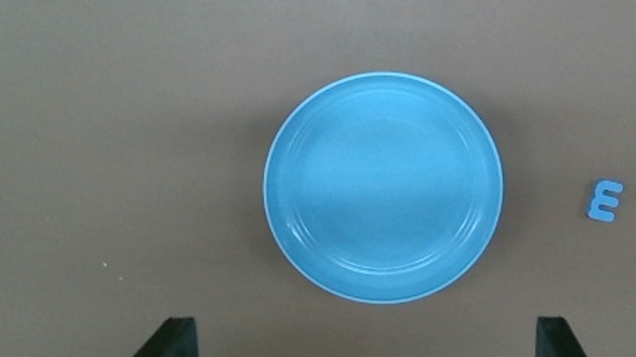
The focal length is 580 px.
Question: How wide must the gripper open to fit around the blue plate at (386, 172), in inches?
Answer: My estimate is 7.8 inches.

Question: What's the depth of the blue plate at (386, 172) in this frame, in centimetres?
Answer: It's about 49.2 centimetres away.

